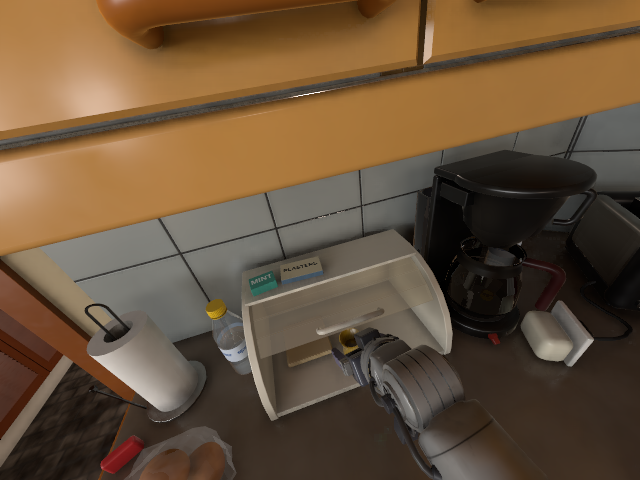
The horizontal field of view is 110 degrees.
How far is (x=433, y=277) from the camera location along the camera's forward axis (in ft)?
1.46

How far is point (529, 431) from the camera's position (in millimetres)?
350

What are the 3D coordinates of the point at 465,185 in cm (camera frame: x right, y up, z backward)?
(23.1, 8.6, -35.9)

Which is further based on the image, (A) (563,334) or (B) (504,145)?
(B) (504,145)

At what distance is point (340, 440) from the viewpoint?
0.38m

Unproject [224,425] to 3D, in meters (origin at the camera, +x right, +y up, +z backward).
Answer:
(-0.177, -0.344, -0.420)

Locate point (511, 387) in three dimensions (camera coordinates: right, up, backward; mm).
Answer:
(339, -261, -401)

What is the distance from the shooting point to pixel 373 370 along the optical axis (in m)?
0.28

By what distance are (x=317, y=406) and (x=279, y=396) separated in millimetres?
75

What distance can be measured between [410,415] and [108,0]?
1.003ft

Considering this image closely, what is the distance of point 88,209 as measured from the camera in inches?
5.09

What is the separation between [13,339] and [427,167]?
2.35m

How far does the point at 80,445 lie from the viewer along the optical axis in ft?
3.96

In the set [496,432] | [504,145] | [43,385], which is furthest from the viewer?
[43,385]

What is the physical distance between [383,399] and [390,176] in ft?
1.42

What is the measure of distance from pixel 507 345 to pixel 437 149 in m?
0.50

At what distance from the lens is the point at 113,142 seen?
11.8cm

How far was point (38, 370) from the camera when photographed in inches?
55.75

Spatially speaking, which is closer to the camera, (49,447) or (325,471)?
(325,471)

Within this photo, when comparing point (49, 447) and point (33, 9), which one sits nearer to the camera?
point (33, 9)

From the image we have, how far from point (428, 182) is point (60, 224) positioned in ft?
1.98

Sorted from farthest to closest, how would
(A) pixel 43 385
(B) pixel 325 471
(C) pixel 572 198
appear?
(A) pixel 43 385 > (C) pixel 572 198 > (B) pixel 325 471

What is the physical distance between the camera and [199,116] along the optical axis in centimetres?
12.3
